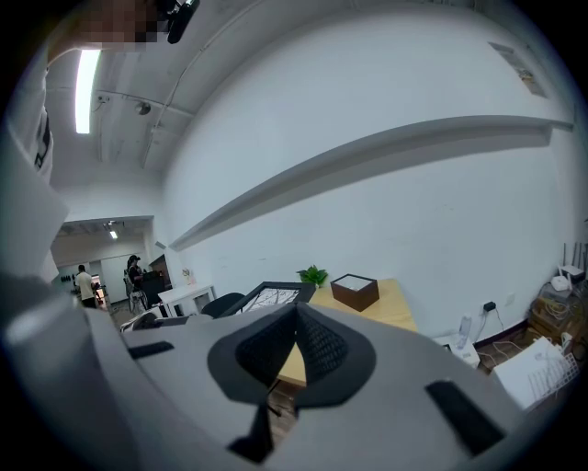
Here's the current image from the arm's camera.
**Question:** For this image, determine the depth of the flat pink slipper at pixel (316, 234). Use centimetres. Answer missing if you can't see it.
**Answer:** missing

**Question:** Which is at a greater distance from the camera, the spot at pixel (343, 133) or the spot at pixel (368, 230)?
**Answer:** the spot at pixel (368, 230)

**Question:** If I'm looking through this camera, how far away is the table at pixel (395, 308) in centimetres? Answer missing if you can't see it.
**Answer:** 46.2 cm

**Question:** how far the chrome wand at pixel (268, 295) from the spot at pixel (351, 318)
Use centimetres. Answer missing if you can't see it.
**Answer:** missing

